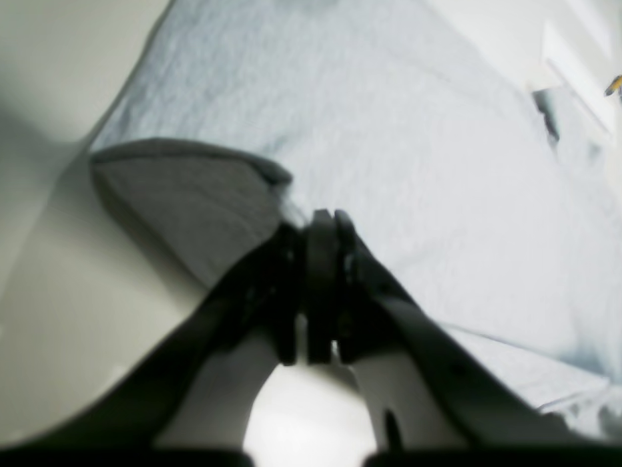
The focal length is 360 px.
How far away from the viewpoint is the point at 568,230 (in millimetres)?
432

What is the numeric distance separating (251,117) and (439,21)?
0.854 ft

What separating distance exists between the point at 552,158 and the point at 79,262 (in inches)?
19.68

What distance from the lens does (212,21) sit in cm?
24.4

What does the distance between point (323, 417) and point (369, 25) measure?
322 millimetres

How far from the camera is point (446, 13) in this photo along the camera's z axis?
15.26 inches

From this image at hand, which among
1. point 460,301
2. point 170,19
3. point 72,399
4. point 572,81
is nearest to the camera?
point 72,399

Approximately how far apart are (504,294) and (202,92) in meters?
0.32

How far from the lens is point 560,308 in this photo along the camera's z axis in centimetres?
39.6

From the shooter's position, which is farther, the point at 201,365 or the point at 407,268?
the point at 407,268

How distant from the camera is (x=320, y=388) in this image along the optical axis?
0.23 meters

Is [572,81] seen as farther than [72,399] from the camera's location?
Yes

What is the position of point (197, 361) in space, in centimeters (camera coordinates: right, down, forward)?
(-2.0, 2.2, 6.2)

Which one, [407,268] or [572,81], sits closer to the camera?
[407,268]

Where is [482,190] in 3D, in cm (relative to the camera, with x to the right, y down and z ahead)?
(17.2, -4.3, 36.3)

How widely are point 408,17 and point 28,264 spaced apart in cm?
37.1

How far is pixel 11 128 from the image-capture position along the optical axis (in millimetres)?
178

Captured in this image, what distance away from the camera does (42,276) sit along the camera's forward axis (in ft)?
0.56

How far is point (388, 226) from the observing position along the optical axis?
28.8 centimetres

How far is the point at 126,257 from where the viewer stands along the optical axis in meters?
0.19

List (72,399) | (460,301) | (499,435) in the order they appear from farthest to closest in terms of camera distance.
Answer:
(460,301)
(72,399)
(499,435)

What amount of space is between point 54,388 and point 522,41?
584 millimetres

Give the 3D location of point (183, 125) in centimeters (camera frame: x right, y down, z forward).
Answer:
(-7.7, -6.5, 22.2)
